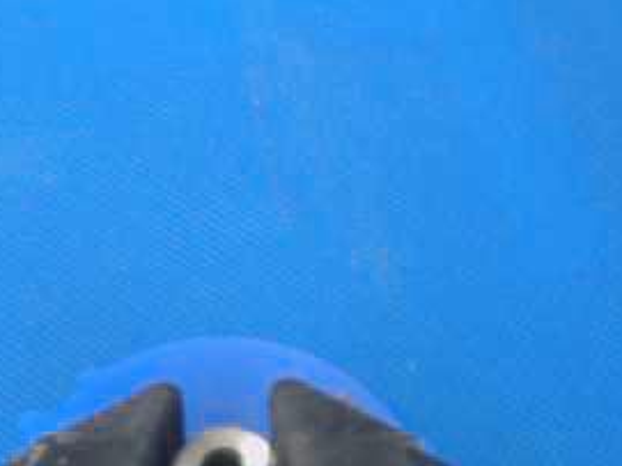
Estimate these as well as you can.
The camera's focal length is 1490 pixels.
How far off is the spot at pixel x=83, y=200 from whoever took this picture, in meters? The camera is 0.234 meters from the spot at pixel x=83, y=200.
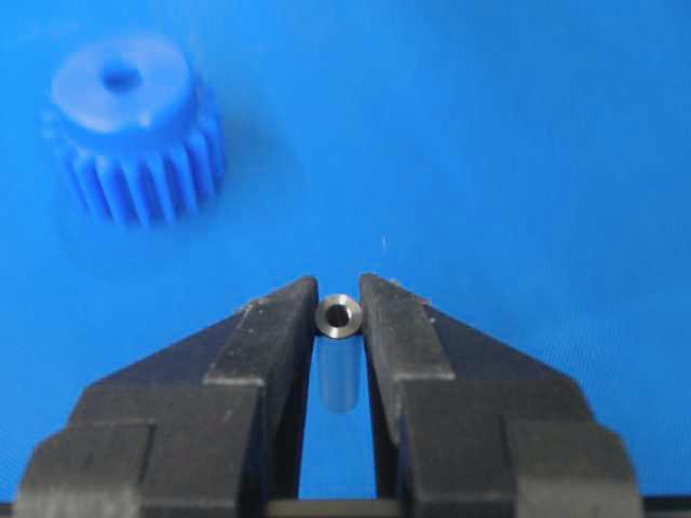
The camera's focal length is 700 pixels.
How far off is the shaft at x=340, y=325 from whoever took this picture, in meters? The camera is 0.157 meters from the shaft at x=340, y=325.
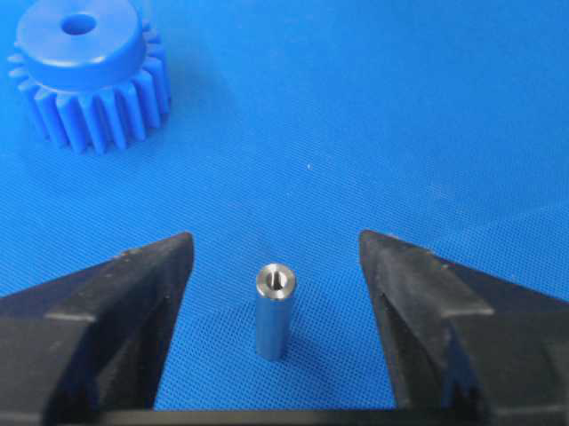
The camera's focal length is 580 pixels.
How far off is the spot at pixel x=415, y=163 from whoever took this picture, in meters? The camera is 0.256 meters from the spot at pixel x=415, y=163.
